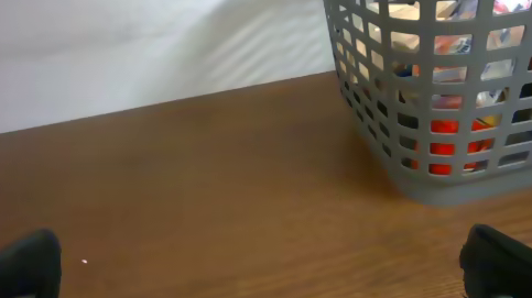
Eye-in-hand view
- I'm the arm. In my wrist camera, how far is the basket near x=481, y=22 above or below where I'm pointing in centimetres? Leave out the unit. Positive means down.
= -3.1
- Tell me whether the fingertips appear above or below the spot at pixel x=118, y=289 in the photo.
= above
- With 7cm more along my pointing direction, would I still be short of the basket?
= yep
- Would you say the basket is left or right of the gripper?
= right
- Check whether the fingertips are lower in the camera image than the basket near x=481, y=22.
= yep
